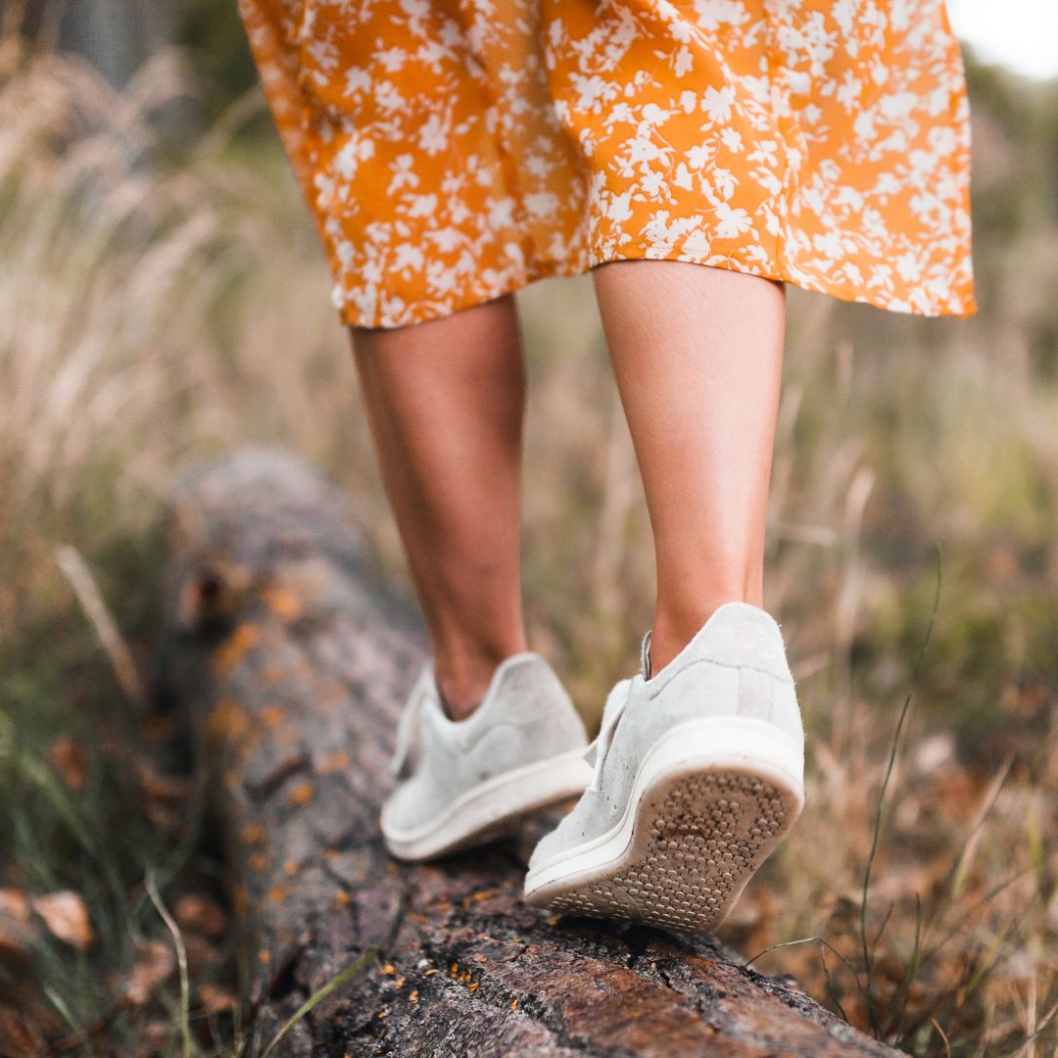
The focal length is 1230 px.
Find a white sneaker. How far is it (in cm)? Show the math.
Location: (682, 784)
Edges: (602, 915), (776, 625)
Span in pixels = sqrt((776 - 602)^2 + (915 - 625)^2) = 338 px
Physical span ≈ 19.0 cm
Distance from the camera = focal length * physical span / span in pixels = 1230 * 19.0 / 338 = 69.1 cm
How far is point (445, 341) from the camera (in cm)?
85.6
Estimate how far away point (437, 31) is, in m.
0.82
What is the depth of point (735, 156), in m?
0.74
